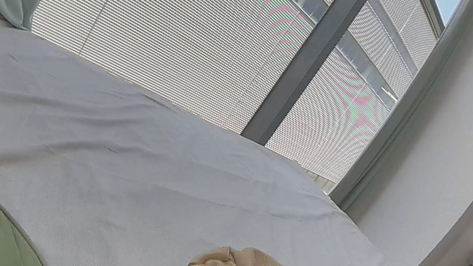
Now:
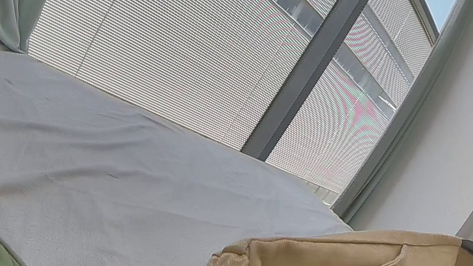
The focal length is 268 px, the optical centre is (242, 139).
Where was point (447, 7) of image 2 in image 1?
[454, 1]
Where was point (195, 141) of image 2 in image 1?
[195, 122]
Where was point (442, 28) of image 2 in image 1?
[447, 22]
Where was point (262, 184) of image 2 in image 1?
[261, 167]
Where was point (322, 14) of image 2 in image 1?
[327, 2]
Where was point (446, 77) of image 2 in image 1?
[449, 71]
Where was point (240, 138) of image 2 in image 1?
[239, 122]
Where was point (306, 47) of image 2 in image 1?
[310, 34]
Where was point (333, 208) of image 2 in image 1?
[331, 196]
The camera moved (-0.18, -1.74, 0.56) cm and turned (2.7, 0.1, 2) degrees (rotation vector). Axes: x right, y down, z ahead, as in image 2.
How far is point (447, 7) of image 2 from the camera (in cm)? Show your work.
Same point in image 1: (454, 1)
Lens distortion: too large to triangulate
Depth by eye ≈ 185.5 cm
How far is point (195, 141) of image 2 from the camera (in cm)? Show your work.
Same point in image 1: (195, 122)
Lens distortion: small
Corrected for the turn = (195, 122) rotated by (-2.7, -0.1, -2) degrees = (194, 136)
Parallax in y = 136 − 141 = -5 px, too small to triangulate
Depth by eye ≈ 113.7 cm
